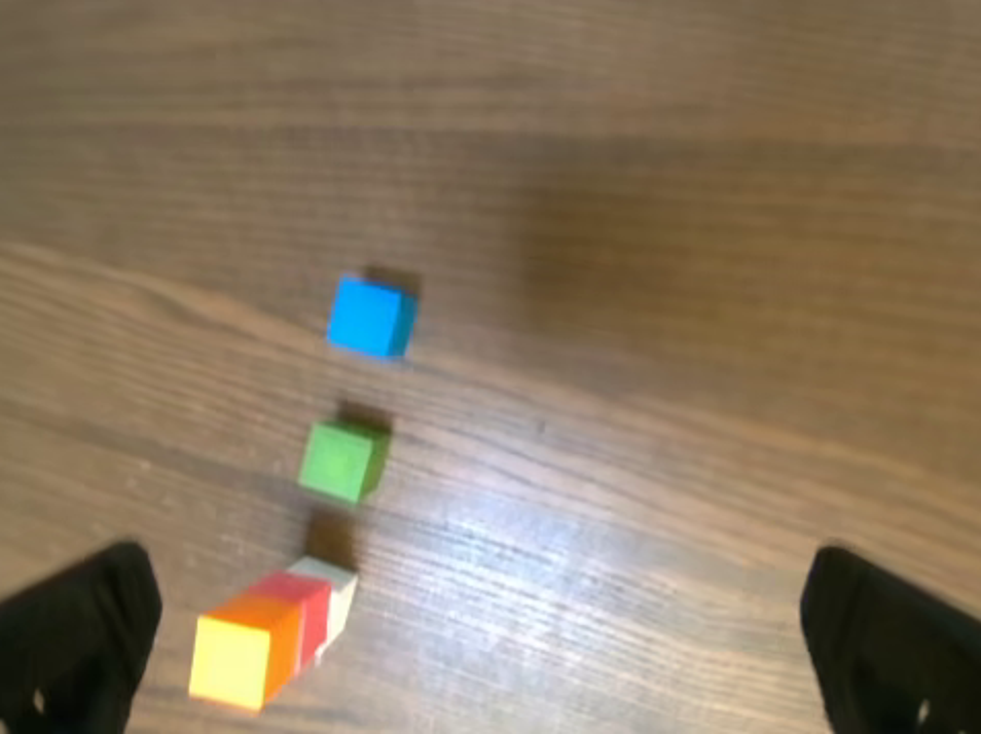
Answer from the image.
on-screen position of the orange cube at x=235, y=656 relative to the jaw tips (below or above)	below
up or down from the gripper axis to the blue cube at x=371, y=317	down
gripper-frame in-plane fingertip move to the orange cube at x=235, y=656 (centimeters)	left 8.2, then down 11.7
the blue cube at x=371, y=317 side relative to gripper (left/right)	left
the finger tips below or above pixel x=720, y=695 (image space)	above
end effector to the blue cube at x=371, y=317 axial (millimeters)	182
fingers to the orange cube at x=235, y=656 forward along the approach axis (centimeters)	7.7
